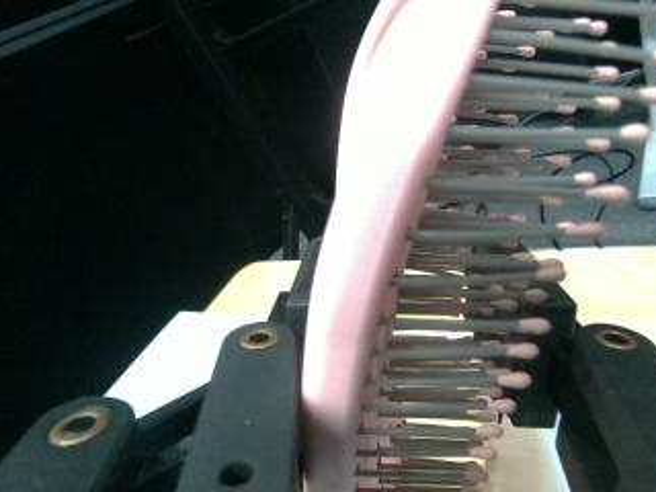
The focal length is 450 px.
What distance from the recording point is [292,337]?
7.6 cm

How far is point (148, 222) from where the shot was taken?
115.2cm

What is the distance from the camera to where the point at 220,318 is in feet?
1.384

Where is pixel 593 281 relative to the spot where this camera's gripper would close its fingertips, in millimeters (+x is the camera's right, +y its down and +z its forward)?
(155, 17, 165)

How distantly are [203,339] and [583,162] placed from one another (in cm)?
135.2

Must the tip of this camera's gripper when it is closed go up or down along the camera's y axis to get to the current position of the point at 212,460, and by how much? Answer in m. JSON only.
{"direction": "down", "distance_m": 0.018}

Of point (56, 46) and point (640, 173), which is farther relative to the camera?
point (640, 173)

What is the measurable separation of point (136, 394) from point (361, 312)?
384 millimetres

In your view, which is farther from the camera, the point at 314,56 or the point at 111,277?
the point at 314,56

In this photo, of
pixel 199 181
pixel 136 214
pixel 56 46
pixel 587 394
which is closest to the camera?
pixel 587 394

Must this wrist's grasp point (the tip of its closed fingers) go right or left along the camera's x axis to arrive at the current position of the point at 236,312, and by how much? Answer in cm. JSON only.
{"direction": "left", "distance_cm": 10.3}

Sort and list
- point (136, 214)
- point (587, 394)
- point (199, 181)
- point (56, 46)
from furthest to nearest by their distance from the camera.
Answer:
point (199, 181), point (136, 214), point (56, 46), point (587, 394)

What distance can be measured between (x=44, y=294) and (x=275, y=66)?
802 millimetres

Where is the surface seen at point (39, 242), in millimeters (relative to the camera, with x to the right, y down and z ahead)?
(-594, -6, 973)

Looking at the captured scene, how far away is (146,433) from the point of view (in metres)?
0.064

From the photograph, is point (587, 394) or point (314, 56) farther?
point (314, 56)

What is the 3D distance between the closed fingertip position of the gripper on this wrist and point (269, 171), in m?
1.243

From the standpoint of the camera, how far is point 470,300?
0.243 feet

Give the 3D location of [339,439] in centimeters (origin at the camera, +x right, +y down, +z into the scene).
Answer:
(0.2, 2.9, 6.6)

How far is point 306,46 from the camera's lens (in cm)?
132.4

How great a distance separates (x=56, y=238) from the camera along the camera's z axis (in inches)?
39.25

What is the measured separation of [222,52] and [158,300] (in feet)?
2.157

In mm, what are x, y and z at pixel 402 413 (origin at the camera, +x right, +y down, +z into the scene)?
(12, 27, 70)

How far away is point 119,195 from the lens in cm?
109.6

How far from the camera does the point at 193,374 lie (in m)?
0.372

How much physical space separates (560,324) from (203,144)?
4.196ft

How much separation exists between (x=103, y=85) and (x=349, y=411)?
3.879 ft
